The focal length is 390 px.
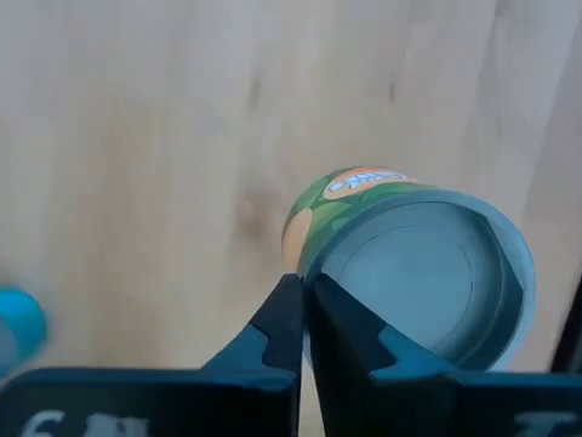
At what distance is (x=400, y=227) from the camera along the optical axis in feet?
0.394

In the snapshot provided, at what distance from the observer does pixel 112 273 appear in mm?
288

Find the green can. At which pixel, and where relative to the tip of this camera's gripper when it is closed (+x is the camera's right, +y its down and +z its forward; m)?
[408,279], offset (0.034, -0.001, 0.015)

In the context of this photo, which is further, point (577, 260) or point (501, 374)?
point (577, 260)

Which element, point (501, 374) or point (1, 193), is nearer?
point (501, 374)

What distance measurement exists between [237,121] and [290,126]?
36 millimetres

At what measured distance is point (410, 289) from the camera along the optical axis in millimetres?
126

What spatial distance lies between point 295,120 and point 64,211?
7.19 inches

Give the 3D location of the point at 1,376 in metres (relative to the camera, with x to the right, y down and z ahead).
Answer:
(-0.214, 0.117, 0.272)

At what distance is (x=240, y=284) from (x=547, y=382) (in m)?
0.258

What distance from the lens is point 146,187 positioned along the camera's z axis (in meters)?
0.276

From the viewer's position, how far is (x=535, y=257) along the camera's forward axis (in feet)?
0.894

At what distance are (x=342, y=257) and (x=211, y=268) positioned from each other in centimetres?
18.0

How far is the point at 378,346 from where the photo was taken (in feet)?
0.217

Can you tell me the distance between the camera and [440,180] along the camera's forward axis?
26.7 cm

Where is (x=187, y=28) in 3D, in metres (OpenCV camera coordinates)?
(-0.069, -0.126, 0.257)

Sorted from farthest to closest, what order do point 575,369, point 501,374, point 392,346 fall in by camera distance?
1. point 575,369
2. point 392,346
3. point 501,374

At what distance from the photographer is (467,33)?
0.251 meters
